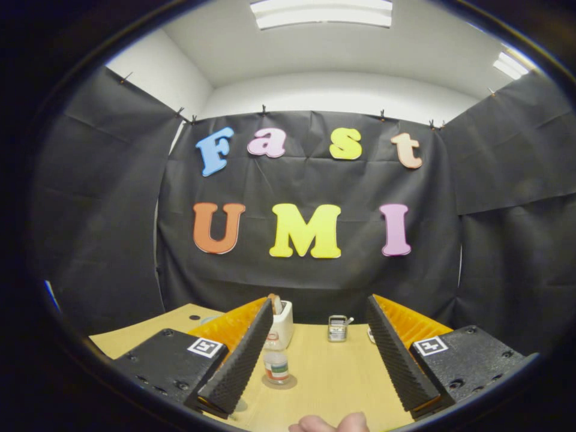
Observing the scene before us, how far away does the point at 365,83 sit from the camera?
1316 mm

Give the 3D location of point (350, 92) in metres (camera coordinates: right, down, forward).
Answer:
(0.469, -1.224, 1.296)

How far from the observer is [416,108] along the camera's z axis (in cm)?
112.3

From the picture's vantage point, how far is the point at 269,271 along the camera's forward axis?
922 mm

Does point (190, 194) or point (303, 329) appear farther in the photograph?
point (190, 194)

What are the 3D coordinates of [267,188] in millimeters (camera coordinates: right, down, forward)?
(-115, -174, 1060)

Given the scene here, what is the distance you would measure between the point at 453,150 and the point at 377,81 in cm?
114.4

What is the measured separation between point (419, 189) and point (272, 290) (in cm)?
96.6

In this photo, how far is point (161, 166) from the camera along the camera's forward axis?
1153 mm

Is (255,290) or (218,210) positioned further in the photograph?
(218,210)

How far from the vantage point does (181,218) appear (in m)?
1.121

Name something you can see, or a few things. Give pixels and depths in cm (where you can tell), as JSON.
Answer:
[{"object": "table", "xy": [336, 378]}, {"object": "small bottle", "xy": [276, 359], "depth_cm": 32.5}, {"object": "round coaster", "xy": [288, 384]}, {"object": "white cup", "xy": [284, 324], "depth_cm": 55.3}]

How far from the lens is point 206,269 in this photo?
0.995 metres

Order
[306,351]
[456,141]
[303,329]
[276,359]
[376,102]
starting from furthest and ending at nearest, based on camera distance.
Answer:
[376,102] → [456,141] → [303,329] → [306,351] → [276,359]

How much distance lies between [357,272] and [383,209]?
0.376m

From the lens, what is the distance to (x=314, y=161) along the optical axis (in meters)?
1.055

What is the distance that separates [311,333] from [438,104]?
7.206 feet

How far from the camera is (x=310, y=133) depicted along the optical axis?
3.666 feet
